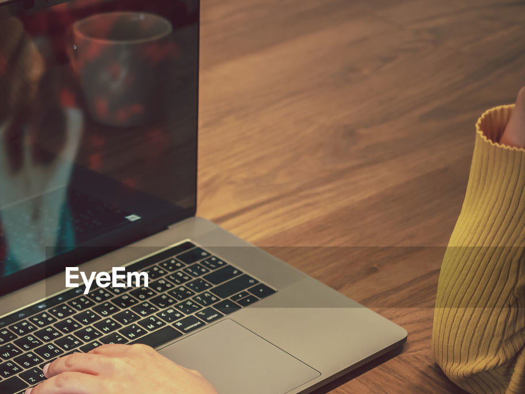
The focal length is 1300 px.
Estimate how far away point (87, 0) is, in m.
1.024
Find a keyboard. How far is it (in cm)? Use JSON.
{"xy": [90, 324], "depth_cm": 100.7}
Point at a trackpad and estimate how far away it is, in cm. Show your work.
Position in the image: (240, 364)
Opposite edges: (161, 349), (318, 376)
Size in pixels = √((318 − 161)² + (376 − 349)²) = 159 px
Physical size ≈ 11.9 cm
Distance = focal length × physical size ÷ size in pixels = 1300 × 11.9 ÷ 159 = 97.3 cm
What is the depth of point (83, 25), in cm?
102.9
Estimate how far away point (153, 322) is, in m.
1.010
